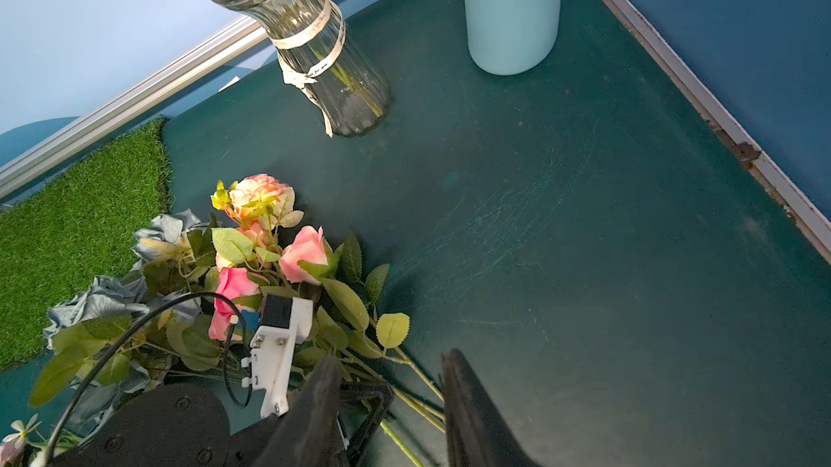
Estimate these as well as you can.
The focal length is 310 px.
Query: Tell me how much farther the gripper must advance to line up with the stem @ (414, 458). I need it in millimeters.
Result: About 95 mm.
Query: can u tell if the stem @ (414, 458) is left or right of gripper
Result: Right.
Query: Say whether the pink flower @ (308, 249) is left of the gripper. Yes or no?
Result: Yes.
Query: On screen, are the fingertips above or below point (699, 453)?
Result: Above.
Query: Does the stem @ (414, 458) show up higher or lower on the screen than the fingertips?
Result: Lower.
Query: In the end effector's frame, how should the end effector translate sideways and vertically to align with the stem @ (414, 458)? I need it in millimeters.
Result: Right by 22 mm, down by 238 mm.
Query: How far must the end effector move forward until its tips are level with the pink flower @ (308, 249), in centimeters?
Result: About 23.0 cm.
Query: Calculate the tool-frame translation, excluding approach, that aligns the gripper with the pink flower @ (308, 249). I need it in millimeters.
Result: Left by 92 mm, down by 116 mm.
